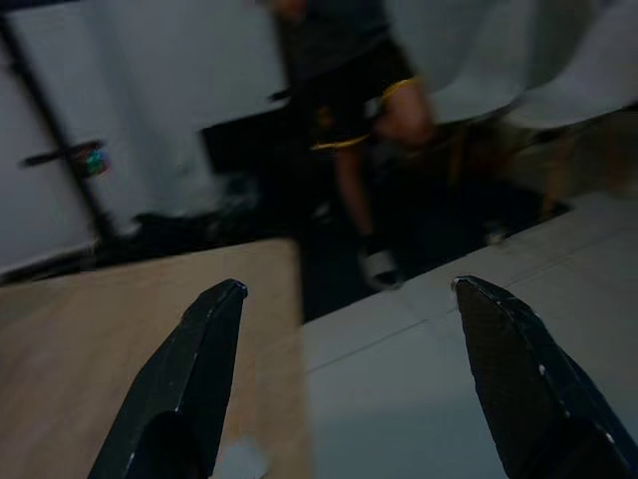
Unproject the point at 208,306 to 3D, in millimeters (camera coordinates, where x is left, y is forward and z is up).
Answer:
(25, 90, -15)

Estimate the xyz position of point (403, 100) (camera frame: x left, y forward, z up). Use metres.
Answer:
(-0.203, 1.041, 0.350)

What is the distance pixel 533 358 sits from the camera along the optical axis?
74 millimetres

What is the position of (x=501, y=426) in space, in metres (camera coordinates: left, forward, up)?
(-0.037, 0.085, -0.039)

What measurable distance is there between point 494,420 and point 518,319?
0.03 m

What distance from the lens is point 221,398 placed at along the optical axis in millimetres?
82

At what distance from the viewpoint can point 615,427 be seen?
0.07 metres

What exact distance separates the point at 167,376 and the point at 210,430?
0.56 inches

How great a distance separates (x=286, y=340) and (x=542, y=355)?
275 millimetres

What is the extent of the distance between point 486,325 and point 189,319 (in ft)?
0.21

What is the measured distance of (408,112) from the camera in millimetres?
1040

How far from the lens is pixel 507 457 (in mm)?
83

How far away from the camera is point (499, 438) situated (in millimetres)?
86

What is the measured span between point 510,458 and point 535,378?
0.02 metres

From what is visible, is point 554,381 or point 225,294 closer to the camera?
point 554,381

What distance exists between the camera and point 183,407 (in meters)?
0.07

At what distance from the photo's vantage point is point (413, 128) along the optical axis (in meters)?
1.05

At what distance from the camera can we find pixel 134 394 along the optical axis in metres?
0.07

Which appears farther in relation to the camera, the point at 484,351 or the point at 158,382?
the point at 484,351

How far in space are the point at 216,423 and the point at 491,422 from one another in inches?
2.36
